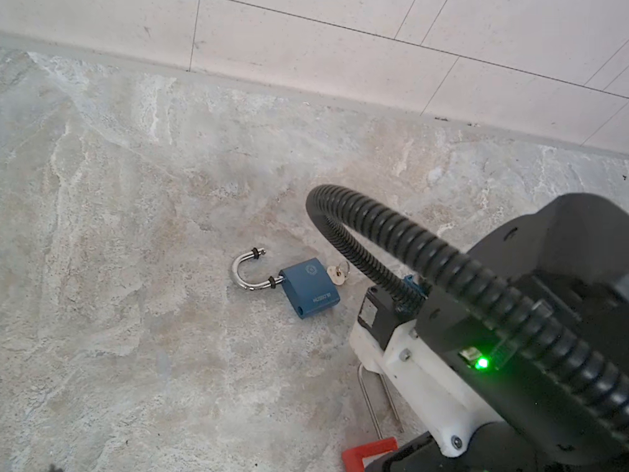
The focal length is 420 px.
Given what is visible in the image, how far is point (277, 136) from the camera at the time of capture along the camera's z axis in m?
0.474

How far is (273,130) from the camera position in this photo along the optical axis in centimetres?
47.7

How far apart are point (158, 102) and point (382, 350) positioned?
1.111 feet

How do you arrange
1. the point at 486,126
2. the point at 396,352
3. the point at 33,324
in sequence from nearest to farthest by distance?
the point at 396,352
the point at 33,324
the point at 486,126

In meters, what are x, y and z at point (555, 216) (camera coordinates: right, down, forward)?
(0.075, -0.005, 0.143)

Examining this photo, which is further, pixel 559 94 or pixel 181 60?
pixel 559 94

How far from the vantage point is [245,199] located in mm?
410

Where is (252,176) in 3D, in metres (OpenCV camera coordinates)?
(-0.067, -0.057, 0.429)

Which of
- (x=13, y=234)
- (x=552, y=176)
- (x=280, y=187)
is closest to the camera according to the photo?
(x=13, y=234)

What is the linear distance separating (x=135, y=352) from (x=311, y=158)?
0.274 metres

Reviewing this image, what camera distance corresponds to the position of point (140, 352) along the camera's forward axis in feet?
0.968

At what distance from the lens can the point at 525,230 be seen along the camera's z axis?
15.5 centimetres

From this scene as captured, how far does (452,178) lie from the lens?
553 mm

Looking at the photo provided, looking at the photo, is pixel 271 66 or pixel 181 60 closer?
pixel 181 60

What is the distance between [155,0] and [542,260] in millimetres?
456

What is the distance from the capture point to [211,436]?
0.933 ft

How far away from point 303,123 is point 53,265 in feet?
1.015

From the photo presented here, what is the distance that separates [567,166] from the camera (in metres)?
0.670

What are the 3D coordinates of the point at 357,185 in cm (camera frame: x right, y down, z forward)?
(4.4, -5.1, 48.0)

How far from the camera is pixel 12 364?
0.842 feet

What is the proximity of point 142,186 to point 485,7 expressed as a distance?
1.448ft

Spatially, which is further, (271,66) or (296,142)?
(271,66)

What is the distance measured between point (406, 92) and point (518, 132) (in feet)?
0.627
